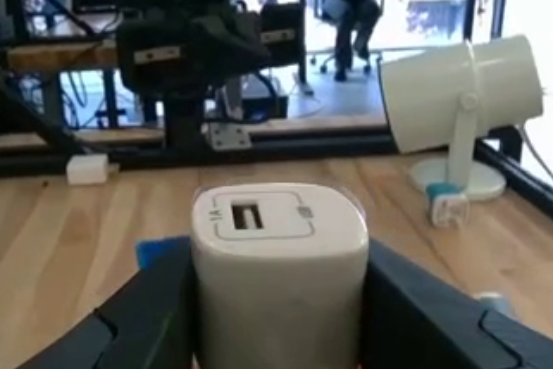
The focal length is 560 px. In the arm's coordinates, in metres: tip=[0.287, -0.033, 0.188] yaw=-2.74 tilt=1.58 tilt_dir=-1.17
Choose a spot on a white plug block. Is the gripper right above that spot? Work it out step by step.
White plug block: pixel (279, 292)
Going straight down, the gripper lands at: (283, 269)
Gap right in the picture ≈ -0.002 m
Gap up in the picture ≈ -0.019 m
Picture right, in the arm's axes = (cos(yaw), sin(yaw)) = (cos(-2.74), sin(-2.74)) = (-0.920, -0.391)
Picture up, in the arm's axes = (-sin(yaw), cos(yaw)) = (0.391, -0.920)
Move = gap right × picture right + gap up × picture up = -0.002 × (-0.920, -0.391) + (-0.019) × (0.391, -0.920) = (-0.006, 0.018) m
Goal = tip + move = (0.287, -0.033) + (-0.006, 0.018) = (0.281, -0.015) m
Length of the move = √((-0.006)² + 0.018²) = 0.019 m
Lined up (within 0.02 m)? 0.019 < 0.02, so yes
